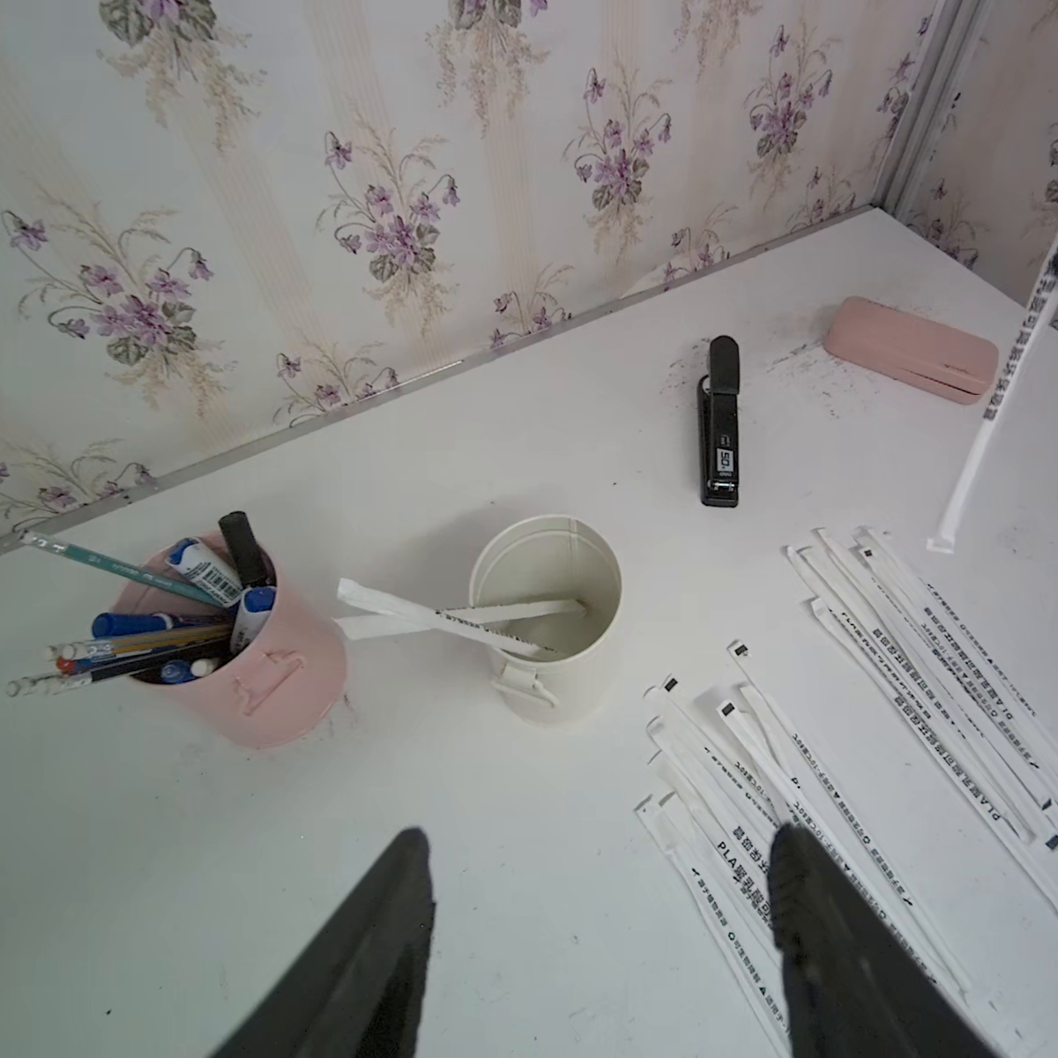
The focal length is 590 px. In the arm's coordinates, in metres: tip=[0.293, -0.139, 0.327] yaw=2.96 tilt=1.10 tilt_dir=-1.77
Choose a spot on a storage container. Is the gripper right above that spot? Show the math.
Storage container: at (556, 683)
Where the gripper would land: (595, 948)
Offset right in the picture ≈ -0.026 m
Offset up in the picture ≈ 0.118 m
Picture right, in the arm's axes = (cos(yaw), sin(yaw)) = (cos(2.96), sin(2.96)) = (-0.984, 0.181)
Picture up, in the arm's axes = (-sin(yaw), cos(yaw)) = (-0.181, -0.984)
Move = offset right · picture right + offset up · picture up = -0.026 · (-0.984, 0.181) + 0.118 · (-0.181, -0.984) = (0.004, -0.121) m
Target = tip + move = (0.293, -0.139) + (0.004, -0.121) = (0.297, -0.260) m
Length of the move = √(0.004² + (-0.121)²) = 0.121 m
Lined up (within 0.02 m)? 0.121 ≥ 0.02, so no
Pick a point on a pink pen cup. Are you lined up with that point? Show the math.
Pink pen cup: at (271, 679)
Where the gripper would land: (595, 948)
Offset right in the picture ≈ -0.196 m
Offset up in the picture ≈ 0.122 m
Picture right, in the arm's axes = (cos(yaw), sin(yaw)) = (cos(2.96), sin(2.96)) = (-0.984, 0.181)
Picture up, in the arm's axes = (-sin(yaw), cos(yaw)) = (-0.181, -0.984)
Move = offset right · picture right + offset up · picture up = -0.196 · (-0.984, 0.181) + 0.122 · (-0.181, -0.984) = (0.171, -0.156) m
Target = tip + move = (0.293, -0.139) + (0.171, -0.156) = (0.464, -0.295) m
Length of the move = √(0.171² + (-0.156)²) = 0.231 m
Lined up (within 0.02 m)? 0.231 ≥ 0.02, so no
